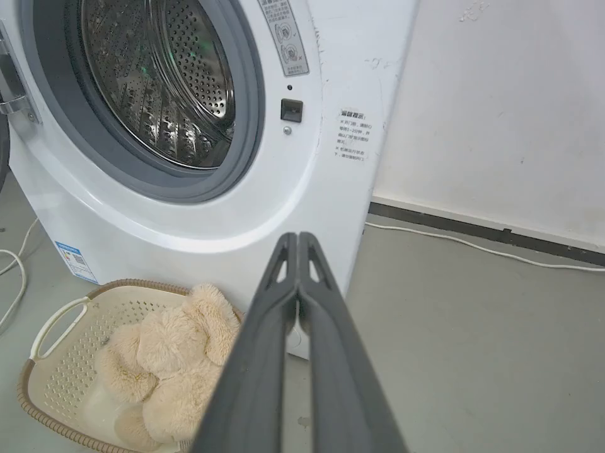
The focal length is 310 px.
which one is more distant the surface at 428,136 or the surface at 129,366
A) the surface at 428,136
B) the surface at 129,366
A
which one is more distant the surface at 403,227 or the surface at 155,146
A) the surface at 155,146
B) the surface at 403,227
B
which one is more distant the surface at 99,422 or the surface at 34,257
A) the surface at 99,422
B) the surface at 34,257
B
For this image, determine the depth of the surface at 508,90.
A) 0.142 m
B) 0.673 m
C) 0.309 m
B
